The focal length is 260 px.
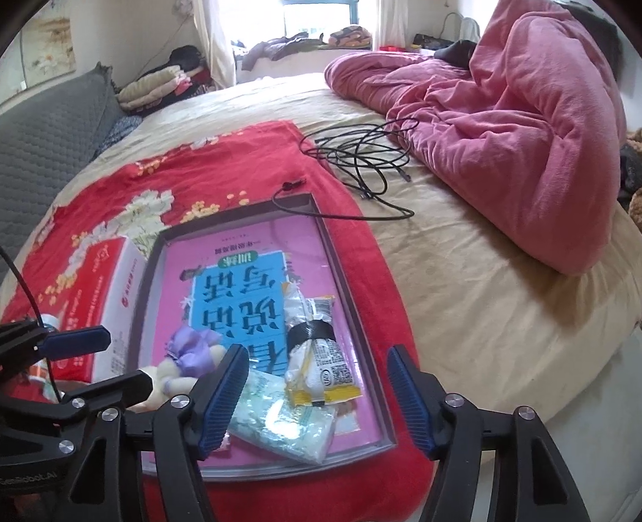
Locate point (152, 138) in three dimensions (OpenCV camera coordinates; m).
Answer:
(-0.683, -0.516, 0.821)

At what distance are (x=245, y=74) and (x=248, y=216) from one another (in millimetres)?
2717

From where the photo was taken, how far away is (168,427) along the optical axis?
5.7 cm

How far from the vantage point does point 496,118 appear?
0.921 feet

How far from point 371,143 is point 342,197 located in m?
0.25

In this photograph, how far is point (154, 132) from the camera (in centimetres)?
90.2

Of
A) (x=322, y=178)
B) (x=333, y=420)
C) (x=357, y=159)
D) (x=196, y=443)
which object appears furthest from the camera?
(x=357, y=159)

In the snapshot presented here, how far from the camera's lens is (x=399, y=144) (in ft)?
1.75

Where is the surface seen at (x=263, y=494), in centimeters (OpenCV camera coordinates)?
(-4.5, 18.1, 14.0)

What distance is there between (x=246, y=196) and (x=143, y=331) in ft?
0.86

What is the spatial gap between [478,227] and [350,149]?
12.30 inches

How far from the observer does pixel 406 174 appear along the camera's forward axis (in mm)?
434

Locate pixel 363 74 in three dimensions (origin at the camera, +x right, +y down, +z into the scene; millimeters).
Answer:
(145, -646, 726)

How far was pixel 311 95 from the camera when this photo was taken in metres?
0.93

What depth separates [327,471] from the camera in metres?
0.15

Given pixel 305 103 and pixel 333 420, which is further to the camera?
pixel 305 103

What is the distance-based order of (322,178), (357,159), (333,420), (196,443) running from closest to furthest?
(196,443) < (333,420) < (322,178) < (357,159)

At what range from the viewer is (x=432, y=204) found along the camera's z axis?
1.208 ft

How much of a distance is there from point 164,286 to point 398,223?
1.038 ft

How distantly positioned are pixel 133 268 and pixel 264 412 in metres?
0.22

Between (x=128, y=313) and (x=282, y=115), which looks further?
(x=282, y=115)

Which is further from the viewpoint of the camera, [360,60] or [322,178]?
[360,60]

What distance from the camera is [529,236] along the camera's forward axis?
0.25m
